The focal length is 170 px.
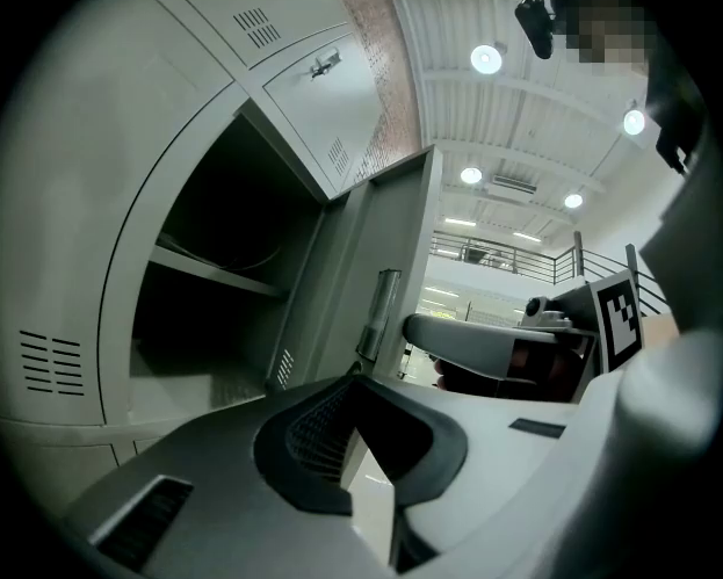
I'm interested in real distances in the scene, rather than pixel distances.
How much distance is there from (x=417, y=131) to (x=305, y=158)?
160.59 inches

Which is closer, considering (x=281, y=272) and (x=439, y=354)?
(x=439, y=354)

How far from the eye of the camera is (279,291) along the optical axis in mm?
337

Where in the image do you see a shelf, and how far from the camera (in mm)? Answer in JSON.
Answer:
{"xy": [208, 270], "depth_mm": 198}

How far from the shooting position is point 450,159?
408.6 cm

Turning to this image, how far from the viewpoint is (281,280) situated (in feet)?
1.179

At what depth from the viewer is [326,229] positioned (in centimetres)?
33.4

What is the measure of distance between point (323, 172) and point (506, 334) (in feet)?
1.210

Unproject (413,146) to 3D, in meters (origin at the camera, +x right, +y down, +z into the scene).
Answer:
(1.001, -2.679, 2.679)

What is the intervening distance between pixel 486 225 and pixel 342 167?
7.133 m

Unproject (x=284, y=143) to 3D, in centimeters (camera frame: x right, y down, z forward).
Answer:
(-11.5, -22.2, 20.5)

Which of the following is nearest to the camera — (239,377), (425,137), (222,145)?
(222,145)

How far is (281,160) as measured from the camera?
0.774 ft

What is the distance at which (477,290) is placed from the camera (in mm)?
4067

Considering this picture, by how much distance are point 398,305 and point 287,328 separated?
0.894 feet

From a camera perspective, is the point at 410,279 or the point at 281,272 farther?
the point at 281,272

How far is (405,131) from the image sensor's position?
6.730ft

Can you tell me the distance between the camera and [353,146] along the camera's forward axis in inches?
14.24
